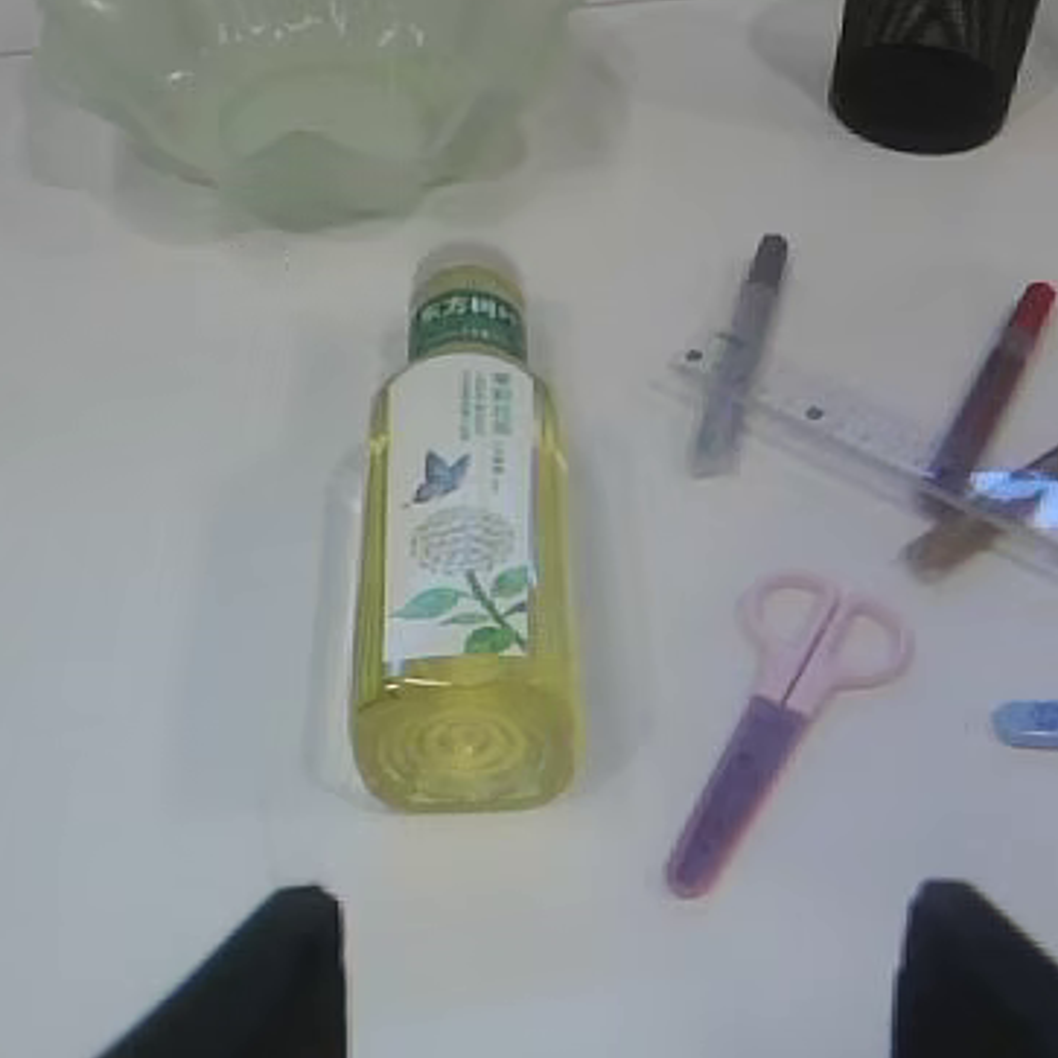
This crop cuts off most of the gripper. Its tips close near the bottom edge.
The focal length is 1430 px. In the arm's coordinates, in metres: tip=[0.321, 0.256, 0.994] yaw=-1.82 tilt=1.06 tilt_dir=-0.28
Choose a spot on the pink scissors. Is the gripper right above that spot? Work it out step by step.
Pink scissors: pixel (808, 668)
Where the gripper would land: below the picture
Offset right in the picture ≈ 0.076 m
Offset up in the picture ≈ 0.219 m
Picture right, in the arm's axes = (cos(yaw), sin(yaw)) = (cos(-1.82), sin(-1.82)) = (-0.247, -0.969)
Picture up, in the arm's axes = (-sin(yaw), cos(yaw)) = (0.969, -0.247)
Move = offset right × picture right + offset up × picture up = 0.076 × (-0.247, -0.969) + 0.219 × (0.969, -0.247) = (0.193, -0.128) m
Target = tip + move = (0.321, 0.256) + (0.193, -0.128) = (0.514, 0.128) m
Length of the move = √(0.193² + (-0.128)²) = 0.232 m
Lined up (within 0.02 m)? 0.232 ≥ 0.02, so no
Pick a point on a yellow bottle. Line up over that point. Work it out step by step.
Yellow bottle: pixel (464, 668)
Where the gripper would land: below the picture
Offset right in the picture ≈ -0.026 m
Offset up in the picture ≈ 0.171 m
Picture right, in the arm's axes = (cos(yaw), sin(yaw)) = (cos(-1.82), sin(-1.82)) = (-0.247, -0.969)
Picture up, in the arm's axes = (-sin(yaw), cos(yaw)) = (0.969, -0.247)
Move = offset right × picture right + offset up × picture up = -0.026 × (-0.247, -0.969) + 0.171 × (0.969, -0.247) = (0.172, -0.017) m
Target = tip + move = (0.321, 0.256) + (0.172, -0.017) = (0.493, 0.239) m
Length of the move = √(0.172² + (-0.017)²) = 0.173 m
Lined up to begin with (within 0.02 m)? 0.173 ≥ 0.02, so no
